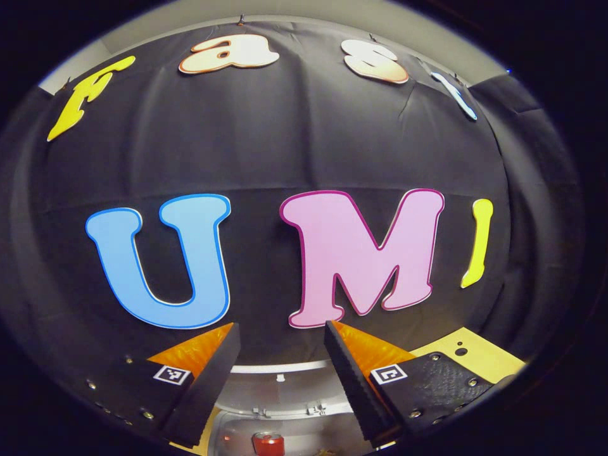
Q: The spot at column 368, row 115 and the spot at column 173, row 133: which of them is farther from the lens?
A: spot at column 368, row 115
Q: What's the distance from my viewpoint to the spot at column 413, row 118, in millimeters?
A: 380
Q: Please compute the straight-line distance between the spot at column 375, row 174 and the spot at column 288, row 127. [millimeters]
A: 194
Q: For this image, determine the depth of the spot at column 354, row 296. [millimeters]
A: 381
